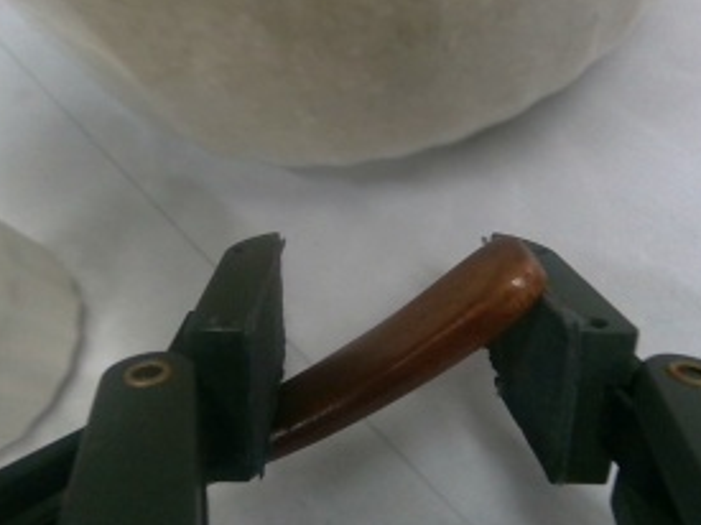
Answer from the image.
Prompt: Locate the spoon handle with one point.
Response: 409,340

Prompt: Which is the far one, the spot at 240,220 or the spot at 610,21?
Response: the spot at 240,220

